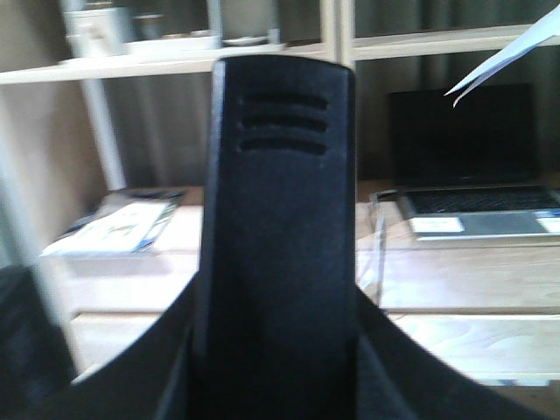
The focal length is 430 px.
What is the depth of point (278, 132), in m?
0.095
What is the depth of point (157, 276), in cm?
85.6
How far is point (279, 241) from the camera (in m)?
0.091
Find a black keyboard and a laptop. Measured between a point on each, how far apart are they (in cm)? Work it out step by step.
Black keyboard: at (520, 197), depth ≈ 87.8 cm
Laptop: at (465, 161), depth ≈ 96.5 cm
Offset across the image ≈ 10.5 cm
Depth offset = 96.5 - 87.8 = 8.7 cm
Straight-line distance = sqrt(offset across the image^2 + depth offset^2) = sqrt(10.5^2 + 8.7^2) = 13.6 cm
